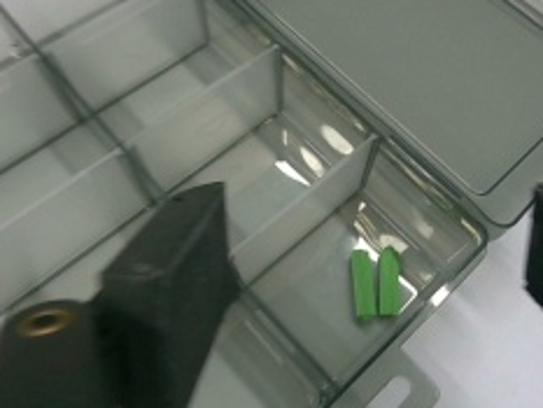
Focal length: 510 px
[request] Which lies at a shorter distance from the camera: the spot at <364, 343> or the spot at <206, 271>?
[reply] the spot at <206, 271>
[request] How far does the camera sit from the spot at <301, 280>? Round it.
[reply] roughly 18 cm
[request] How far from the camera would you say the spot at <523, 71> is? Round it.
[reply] roughly 21 cm
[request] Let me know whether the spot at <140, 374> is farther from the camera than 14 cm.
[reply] no
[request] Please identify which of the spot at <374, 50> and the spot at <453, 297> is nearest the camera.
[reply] the spot at <453, 297>
